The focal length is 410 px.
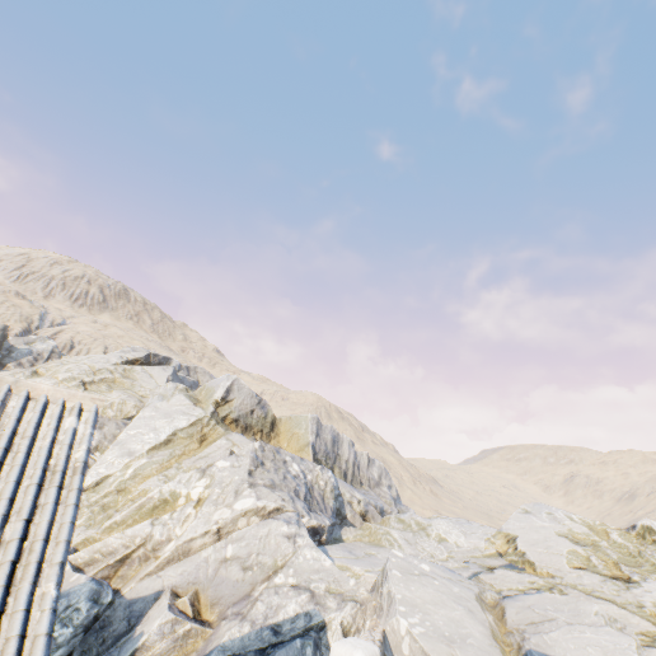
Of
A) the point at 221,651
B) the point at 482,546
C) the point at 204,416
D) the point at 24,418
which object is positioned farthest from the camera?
the point at 204,416

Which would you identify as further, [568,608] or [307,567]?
[307,567]

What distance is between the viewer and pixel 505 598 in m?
10.2

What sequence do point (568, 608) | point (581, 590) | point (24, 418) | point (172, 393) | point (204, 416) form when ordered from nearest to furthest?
point (24, 418) → point (568, 608) → point (581, 590) → point (204, 416) → point (172, 393)

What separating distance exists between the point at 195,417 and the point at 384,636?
19.5 metres

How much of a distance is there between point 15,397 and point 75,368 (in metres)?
32.1

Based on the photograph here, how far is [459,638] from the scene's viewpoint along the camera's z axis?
27.5 feet

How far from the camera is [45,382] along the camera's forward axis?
100 ft

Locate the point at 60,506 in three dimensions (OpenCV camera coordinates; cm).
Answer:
(-272, 185, 423)

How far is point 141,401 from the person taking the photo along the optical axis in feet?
99.5

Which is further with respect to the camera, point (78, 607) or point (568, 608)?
point (78, 607)

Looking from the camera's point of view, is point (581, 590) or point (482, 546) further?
point (482, 546)

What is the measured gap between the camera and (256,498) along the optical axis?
15410 mm

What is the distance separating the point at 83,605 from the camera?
39.8 feet

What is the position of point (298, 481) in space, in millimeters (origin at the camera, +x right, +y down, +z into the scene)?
(-1413, 7566, 19568)

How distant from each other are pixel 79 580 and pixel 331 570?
788 centimetres

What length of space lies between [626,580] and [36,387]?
1568 cm

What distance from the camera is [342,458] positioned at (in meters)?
30.3

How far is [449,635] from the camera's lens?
846 cm

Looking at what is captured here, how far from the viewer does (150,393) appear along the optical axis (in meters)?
31.6

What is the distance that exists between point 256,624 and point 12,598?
851cm

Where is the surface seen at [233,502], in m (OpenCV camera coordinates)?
(-3.61, 6.81, 15.57)

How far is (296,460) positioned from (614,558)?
14.5m
